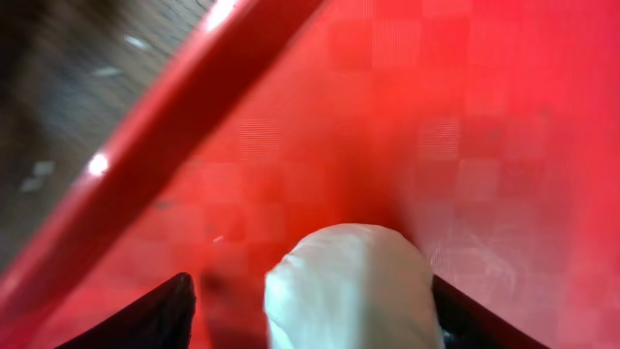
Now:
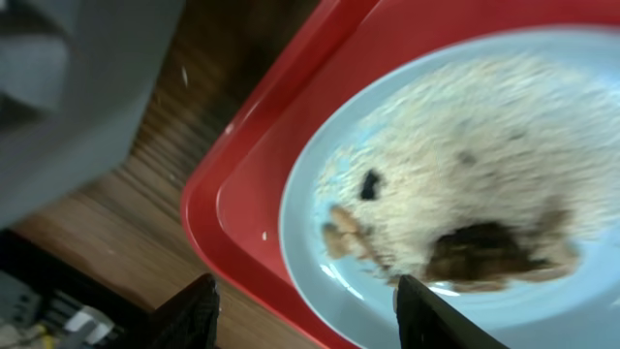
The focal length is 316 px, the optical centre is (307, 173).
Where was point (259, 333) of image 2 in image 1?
out of view
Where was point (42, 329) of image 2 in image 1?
out of view
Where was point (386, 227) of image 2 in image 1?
out of view
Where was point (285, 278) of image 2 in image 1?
out of view
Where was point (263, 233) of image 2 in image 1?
out of view
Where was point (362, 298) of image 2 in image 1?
out of view
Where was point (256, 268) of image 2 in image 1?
out of view
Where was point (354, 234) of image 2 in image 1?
out of view
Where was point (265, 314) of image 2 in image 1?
out of view
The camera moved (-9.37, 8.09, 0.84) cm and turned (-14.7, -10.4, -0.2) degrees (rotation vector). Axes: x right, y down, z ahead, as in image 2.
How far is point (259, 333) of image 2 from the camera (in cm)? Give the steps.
In image 1: out of view, so can't triangulate
Depth: about 24.2 cm
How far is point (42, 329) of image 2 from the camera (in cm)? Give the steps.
In image 1: out of view, so can't triangulate
Depth: about 25.1 cm
